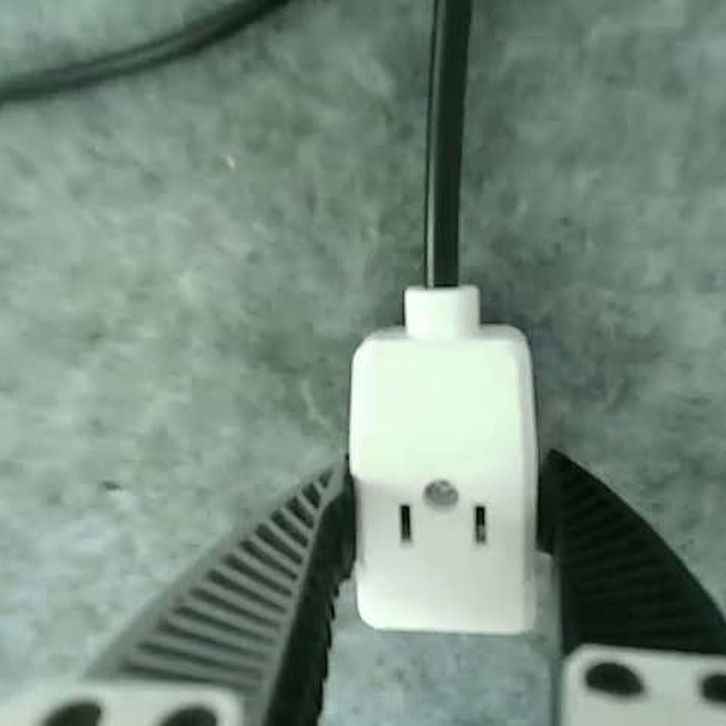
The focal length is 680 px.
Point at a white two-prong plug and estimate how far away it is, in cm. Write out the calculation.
Pixel: (442, 386)
Edge pixels: (443, 289), (443, 631)
Size in the image = 631 - 289 = 342 px
Actual size ~ 5.6 cm
Depth = focal length * actual size / size in the image = 680 * 5.6 / 342 = 11.1 cm
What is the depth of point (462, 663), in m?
0.151
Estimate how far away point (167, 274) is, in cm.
11.9
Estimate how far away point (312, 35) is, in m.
0.106
